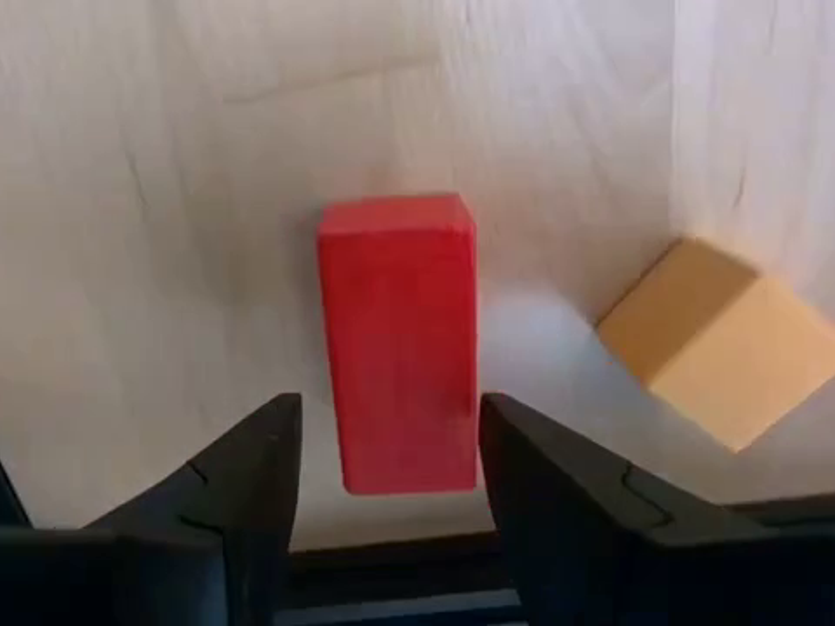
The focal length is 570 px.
The gap from the gripper tips to the tan cube at (728, 341) is around 2.5 inches.
Getting the fingertips onto the red bar at (399, 341) requires moving 0.1 inches to the right, 0.5 inches up and 0.2 inches forward.
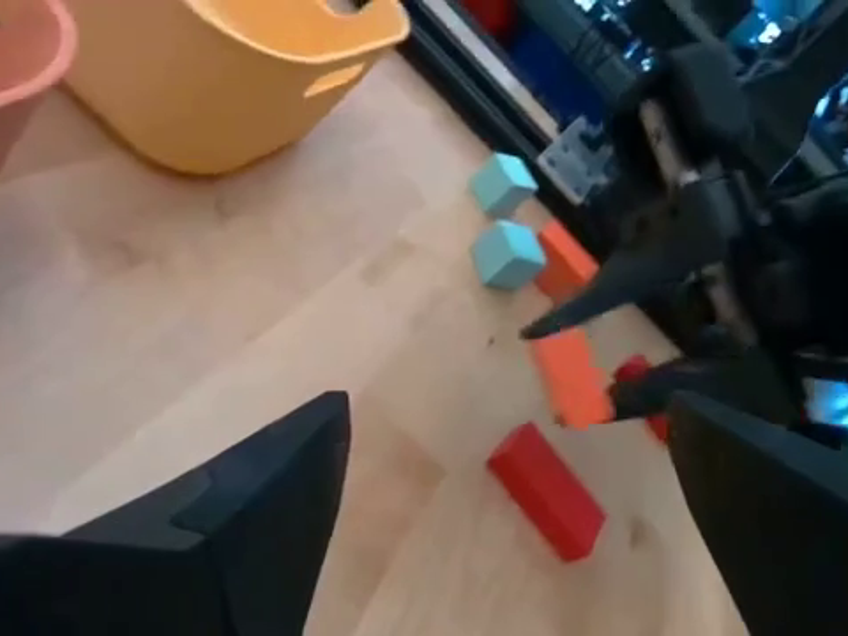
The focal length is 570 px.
The gap from the gripper tips to the red bar at (548, 490) is around 6.6 inches.
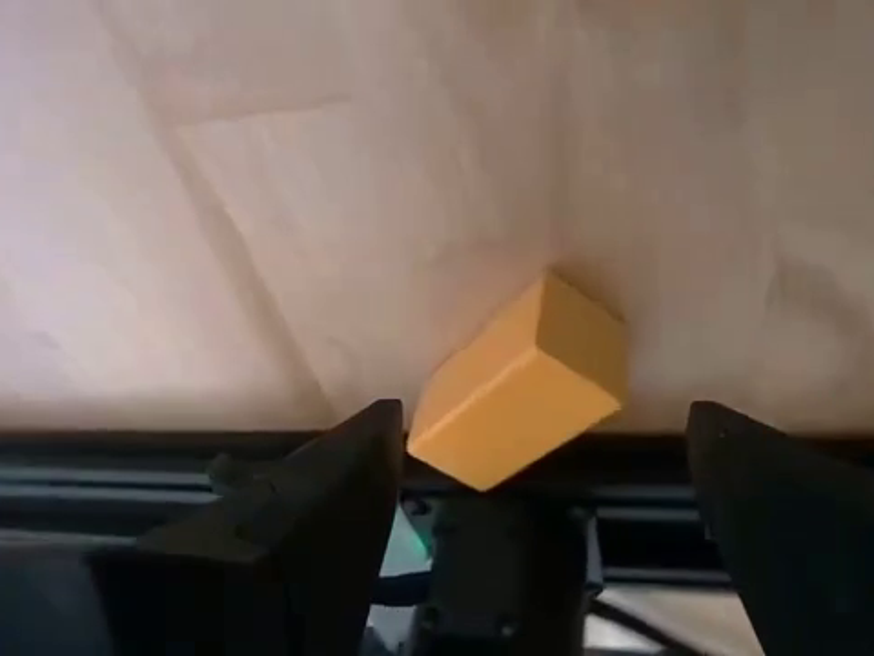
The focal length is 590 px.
The gap from the gripper tips to the orange block at (518, 383) is around 1.4 inches.
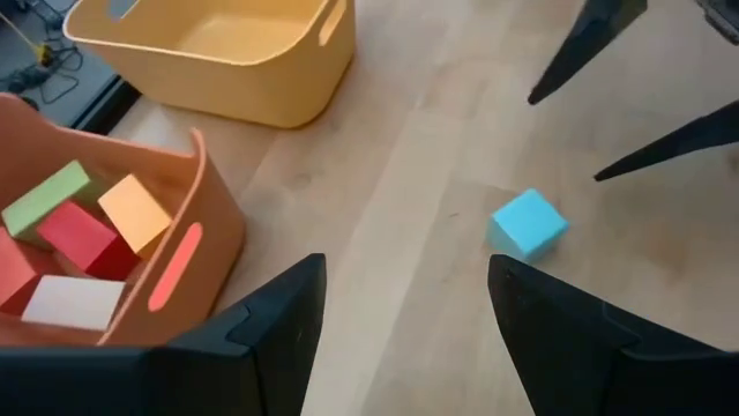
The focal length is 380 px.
The gap from the gripper tips to the orange bin at (198, 232) is around 5.5 inches.
